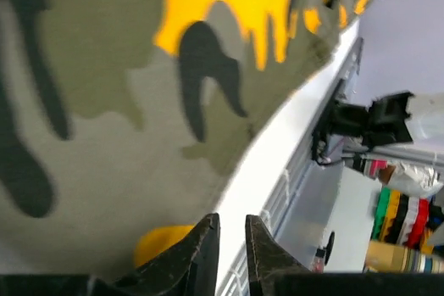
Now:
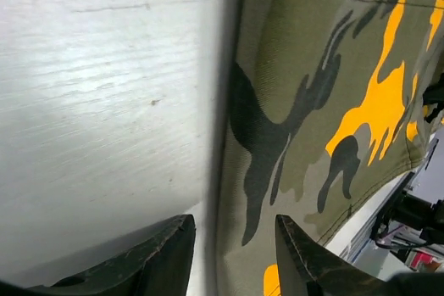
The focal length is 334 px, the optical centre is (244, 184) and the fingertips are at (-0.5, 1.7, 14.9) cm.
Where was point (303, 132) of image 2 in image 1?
[81, 12]
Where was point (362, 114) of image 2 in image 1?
out of view
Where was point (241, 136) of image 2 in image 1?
out of view
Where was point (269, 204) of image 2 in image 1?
[55, 139]
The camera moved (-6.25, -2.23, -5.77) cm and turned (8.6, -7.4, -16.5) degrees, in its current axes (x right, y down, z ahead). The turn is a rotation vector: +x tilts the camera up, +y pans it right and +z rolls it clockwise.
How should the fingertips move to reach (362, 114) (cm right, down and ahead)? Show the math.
Match in image 1: out of view, so can't triangulate
Depth ≈ 24.6 cm
Right of the camera = (x - centre x) * depth / focal length = (362 - 244) * 24.6 / 334 = 8.7 cm
Down from the camera = (y - centre y) * depth / focal length = (114 - 184) * 24.6 / 334 = -5.2 cm
Offset = (right, down, depth) - fingertips = (8.7, -5.2, 24.6) - (-0.5, 1.7, 14.9) = (9.2, -6.9, 9.7) cm
Between the fingers? no
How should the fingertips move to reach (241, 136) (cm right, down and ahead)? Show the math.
Match in image 1: out of view, so can't triangulate
Depth ≈ 14.1 cm
Right of the camera = (x - centre x) * depth / focal length = (241 - 244) * 14.1 / 334 = -0.1 cm
Down from the camera = (y - centre y) * depth / focal length = (136 - 184) * 14.1 / 334 = -2.0 cm
Offset = (right, down, depth) - fingertips = (-0.1, -2.0, 14.1) - (-0.5, 1.7, 14.9) = (0.4, -3.7, -0.8) cm
Between the fingers? no
